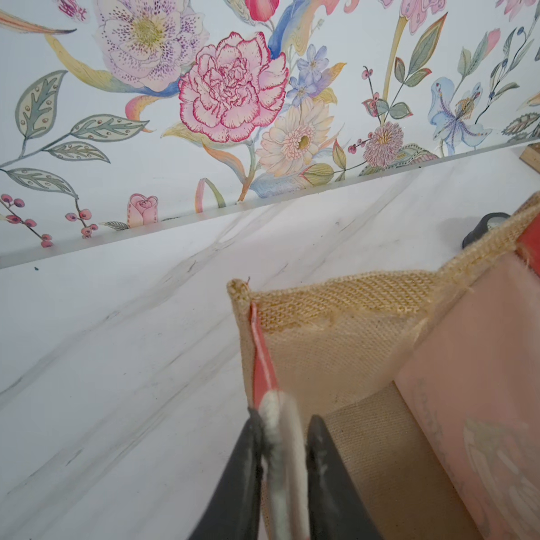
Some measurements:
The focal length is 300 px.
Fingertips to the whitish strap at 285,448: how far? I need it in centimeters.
1.1 centimeters.
